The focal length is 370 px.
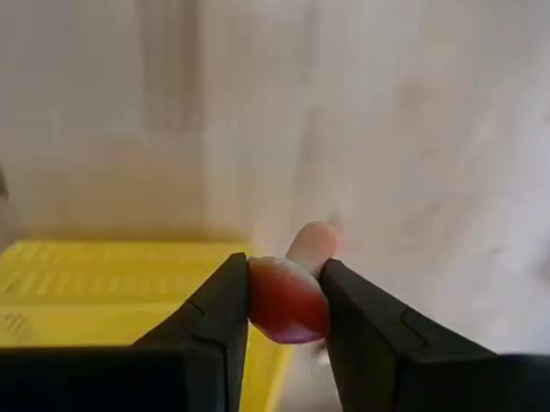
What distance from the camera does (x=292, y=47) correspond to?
0.160m

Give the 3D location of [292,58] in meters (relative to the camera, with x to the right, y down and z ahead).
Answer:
(0.008, -0.064, 0.163)

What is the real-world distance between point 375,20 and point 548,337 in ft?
1.160

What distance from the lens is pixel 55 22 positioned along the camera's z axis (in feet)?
0.440

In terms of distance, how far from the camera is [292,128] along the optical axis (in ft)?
0.594

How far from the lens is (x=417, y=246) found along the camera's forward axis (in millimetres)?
248

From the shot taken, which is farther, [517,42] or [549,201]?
[549,201]

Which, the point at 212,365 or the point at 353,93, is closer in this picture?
the point at 212,365

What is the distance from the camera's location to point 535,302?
0.319 metres

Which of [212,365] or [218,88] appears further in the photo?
[218,88]

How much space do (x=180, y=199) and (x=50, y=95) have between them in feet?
0.239

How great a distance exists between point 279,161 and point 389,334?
0.437ft

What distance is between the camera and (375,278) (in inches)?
10.13

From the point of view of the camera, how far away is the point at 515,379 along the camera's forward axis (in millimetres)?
39

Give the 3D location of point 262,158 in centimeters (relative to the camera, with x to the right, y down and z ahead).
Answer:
(-0.6, -2.4, 18.6)

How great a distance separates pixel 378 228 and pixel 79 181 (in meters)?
0.169

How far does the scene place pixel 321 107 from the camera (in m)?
0.178

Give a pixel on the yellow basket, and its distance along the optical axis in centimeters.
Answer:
[83, 291], 15.4 centimeters
